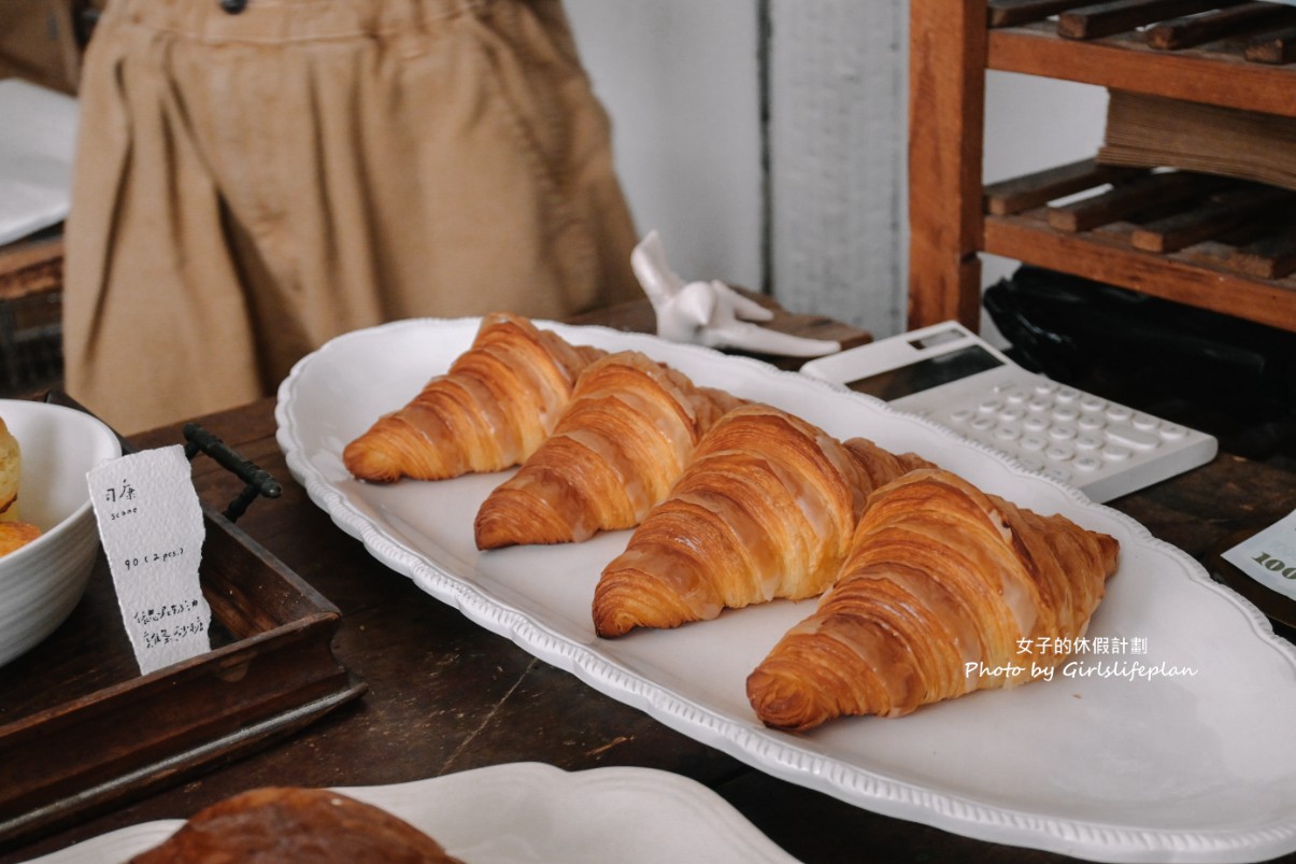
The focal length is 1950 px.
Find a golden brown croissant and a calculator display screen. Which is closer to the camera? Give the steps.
Golden brown croissant: at (936, 605), depth ≈ 69.1 cm
Calculator display screen: at (927, 373), depth ≈ 93.6 cm
Depths: 69.1 < 93.6
Answer: golden brown croissant
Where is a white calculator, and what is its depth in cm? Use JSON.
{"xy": [1019, 410], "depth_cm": 89.3}
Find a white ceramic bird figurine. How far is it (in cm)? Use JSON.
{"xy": [710, 311], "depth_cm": 99.8}
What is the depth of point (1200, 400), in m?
0.962
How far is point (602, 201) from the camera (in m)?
1.204
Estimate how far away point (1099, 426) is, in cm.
87.5
